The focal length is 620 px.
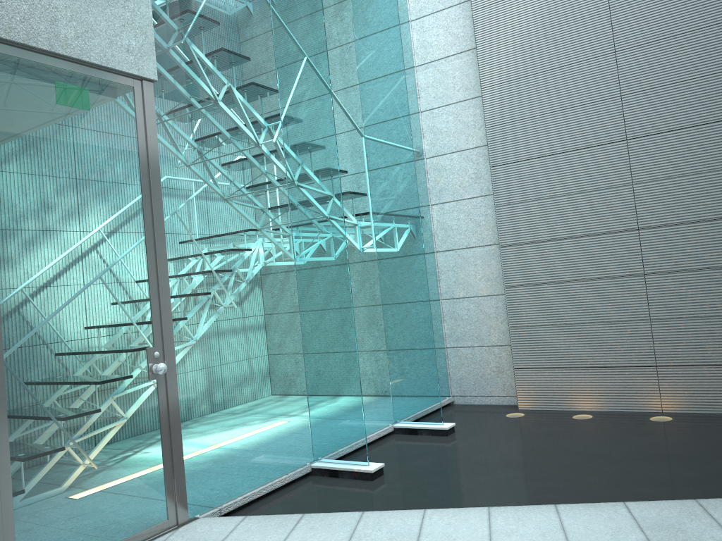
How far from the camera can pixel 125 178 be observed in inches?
109

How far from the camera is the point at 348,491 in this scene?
3.21 metres

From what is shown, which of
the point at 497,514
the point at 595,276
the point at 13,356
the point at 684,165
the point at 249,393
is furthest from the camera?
the point at 595,276

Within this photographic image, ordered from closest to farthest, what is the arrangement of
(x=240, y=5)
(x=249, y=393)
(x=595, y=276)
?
(x=249, y=393) < (x=240, y=5) < (x=595, y=276)

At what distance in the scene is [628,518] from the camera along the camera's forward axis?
237cm

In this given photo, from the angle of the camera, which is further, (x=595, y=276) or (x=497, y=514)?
(x=595, y=276)

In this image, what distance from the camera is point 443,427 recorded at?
163 inches

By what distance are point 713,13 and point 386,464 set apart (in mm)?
3514

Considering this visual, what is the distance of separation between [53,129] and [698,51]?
384 centimetres

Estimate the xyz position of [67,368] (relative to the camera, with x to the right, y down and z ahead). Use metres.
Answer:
(-1.15, 0.47, 2.44)

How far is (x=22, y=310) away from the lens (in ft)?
7.64

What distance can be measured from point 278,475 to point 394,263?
5.48 feet

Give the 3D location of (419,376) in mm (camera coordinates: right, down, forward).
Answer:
(401, 881, 4307)

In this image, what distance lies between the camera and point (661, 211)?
4.18m

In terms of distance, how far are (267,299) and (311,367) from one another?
50 centimetres

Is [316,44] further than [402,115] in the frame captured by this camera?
No

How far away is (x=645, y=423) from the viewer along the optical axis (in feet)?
13.0

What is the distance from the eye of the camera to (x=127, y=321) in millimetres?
2696

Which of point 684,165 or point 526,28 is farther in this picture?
point 526,28

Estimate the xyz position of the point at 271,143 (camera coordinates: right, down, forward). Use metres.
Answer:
(-0.52, -0.62, 3.65)

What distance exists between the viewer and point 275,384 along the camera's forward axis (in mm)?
3430

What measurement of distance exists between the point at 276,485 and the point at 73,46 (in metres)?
2.34

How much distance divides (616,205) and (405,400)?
200cm
